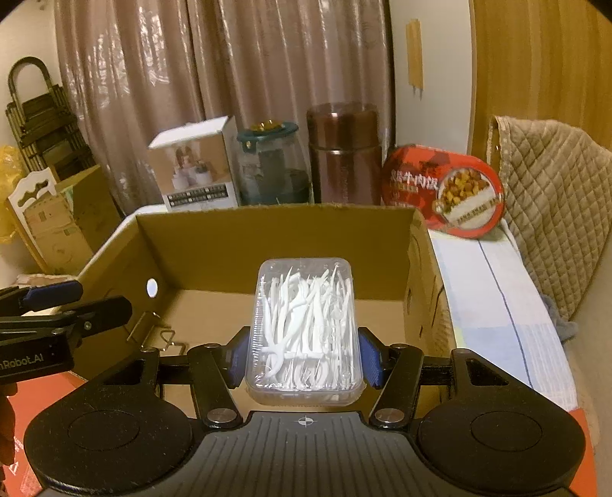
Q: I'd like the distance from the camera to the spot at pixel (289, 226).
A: 29 centimetres
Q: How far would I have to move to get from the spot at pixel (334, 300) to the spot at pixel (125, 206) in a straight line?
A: 192 centimetres
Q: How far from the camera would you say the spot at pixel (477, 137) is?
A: 43 centimetres
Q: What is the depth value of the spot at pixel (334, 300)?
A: 14 centimetres
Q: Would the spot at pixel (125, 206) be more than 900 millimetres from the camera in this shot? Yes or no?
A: Yes
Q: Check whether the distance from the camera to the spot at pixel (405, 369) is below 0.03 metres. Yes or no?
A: No
